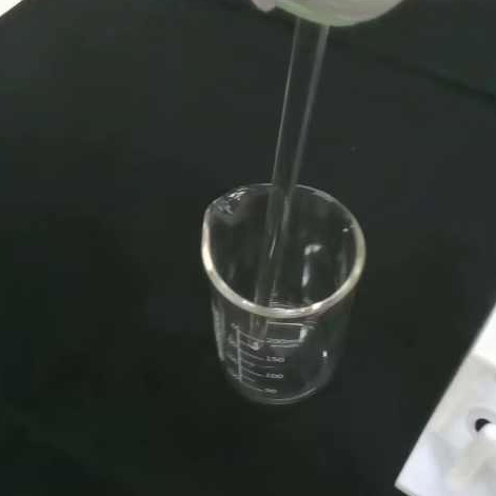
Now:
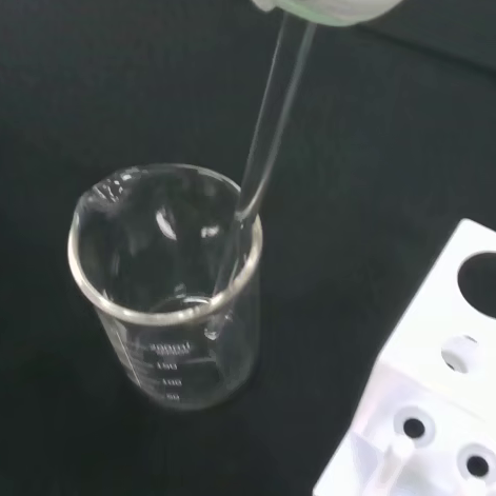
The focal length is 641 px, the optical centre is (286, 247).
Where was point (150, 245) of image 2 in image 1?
[255, 256]
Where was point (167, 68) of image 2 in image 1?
[247, 105]
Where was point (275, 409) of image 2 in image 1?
[358, 406]
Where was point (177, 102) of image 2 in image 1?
[257, 135]
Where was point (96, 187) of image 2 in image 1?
[216, 202]
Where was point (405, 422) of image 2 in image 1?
[476, 422]
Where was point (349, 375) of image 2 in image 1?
[423, 379]
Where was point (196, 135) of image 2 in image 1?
[275, 164]
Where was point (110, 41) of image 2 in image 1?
[194, 81]
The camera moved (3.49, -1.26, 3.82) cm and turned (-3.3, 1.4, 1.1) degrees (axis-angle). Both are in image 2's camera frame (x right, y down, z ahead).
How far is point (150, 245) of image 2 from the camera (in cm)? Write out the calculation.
Same point in image 1: (255, 256)
Lens distortion: small
Without the rotation = (255, 256) rotated by (3.3, -1.4, -1.1) degrees = (239, 220)
Shift in x = 239 − 150 = 89 px
Pixels from centre = 239 − 286 = -47 px
Depth = (focal length × move right − pixels from centre × move ahead) / shift = (641 × 3.49 − (-47) × 3.82) / 89 = (2237.09 − (-179.54)) / 89 = 2416.63 / 89 = 27.2 cm
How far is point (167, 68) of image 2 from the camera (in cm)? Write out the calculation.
Same point in image 1: (247, 105)
Lens distortion: small
Without the rotation = (247, 105) rotated by (3.3, -1.4, -1.1) degrees = (227, 66)
Shift in x = 227 − 167 = 60 px
Pixels from centre = 227 − 286 = -59 px
Depth = (focal length × move right − pixels from centre × move ahead) / shift = (641 × 3.49 − (-59) × 3.82) / 60 = (2237.09 − (-225.38)) / 60 = 2462.47 / 60 = 41.0 cm
